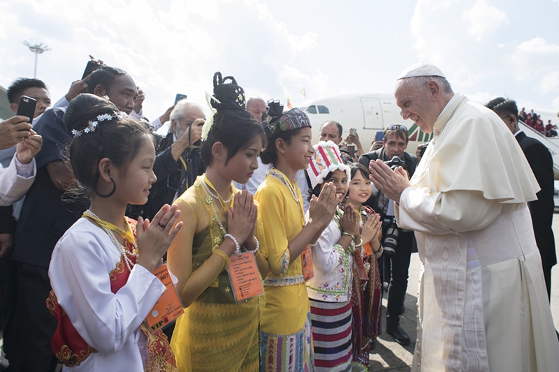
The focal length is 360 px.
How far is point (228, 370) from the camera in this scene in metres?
1.81

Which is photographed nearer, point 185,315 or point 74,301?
point 74,301

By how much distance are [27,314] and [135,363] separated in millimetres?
1231

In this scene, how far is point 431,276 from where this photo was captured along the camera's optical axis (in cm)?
237

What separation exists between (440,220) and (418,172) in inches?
23.7

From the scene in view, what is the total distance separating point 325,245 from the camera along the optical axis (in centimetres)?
264

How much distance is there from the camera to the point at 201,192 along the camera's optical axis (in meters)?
1.90

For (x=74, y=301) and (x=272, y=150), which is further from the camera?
(x=272, y=150)

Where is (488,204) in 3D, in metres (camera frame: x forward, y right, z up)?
(2.11, 1.24, -0.11)

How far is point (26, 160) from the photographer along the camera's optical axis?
215 cm

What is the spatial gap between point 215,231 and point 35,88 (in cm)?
289

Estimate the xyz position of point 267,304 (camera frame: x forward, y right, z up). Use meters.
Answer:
(2.16, -0.07, -0.72)

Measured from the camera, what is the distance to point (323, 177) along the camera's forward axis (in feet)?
9.89

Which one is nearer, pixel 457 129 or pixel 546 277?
pixel 457 129

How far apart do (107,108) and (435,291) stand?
2.19 meters

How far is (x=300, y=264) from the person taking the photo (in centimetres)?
230

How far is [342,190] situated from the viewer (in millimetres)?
2977

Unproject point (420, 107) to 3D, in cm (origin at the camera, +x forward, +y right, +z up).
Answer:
(249, 99, 55)

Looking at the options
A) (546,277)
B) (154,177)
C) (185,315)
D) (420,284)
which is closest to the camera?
(154,177)

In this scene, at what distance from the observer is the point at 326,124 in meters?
5.10

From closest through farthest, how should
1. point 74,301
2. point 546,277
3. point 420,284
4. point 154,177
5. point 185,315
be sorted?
point 74,301, point 154,177, point 185,315, point 420,284, point 546,277

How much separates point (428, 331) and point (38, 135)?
2802 mm

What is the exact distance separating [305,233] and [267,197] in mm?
327
